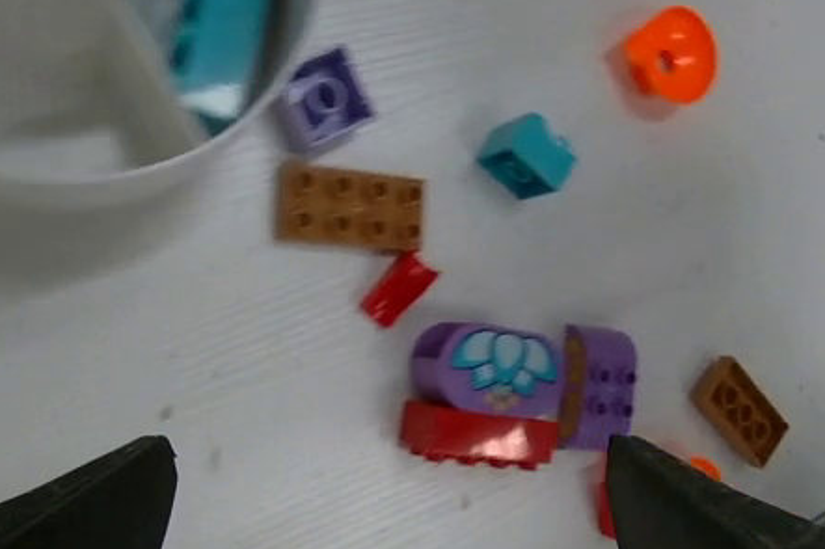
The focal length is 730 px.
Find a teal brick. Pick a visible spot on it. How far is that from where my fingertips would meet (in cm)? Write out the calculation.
Where the fingertips would meet: at (384, 452), depth ≈ 14.9 cm
Teal brick: at (226, 0), depth ≈ 22.3 cm
Forward = object depth − fingertip depth = 22.3 − 14.9 = 7.4 cm
Right of the fingertips ≈ -5.2 cm
Down from the fingertips ≈ -13.1 cm
Distance = √(forward² + right² + down²) = √(7.4² + (-5.2)² + (-13.1)²) = 15.9 cm
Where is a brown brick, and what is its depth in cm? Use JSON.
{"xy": [740, 410], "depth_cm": 40.7}
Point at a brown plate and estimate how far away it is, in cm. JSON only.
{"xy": [351, 205], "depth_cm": 30.4}
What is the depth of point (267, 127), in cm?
29.7
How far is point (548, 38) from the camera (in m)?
0.348
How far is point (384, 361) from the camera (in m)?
0.326
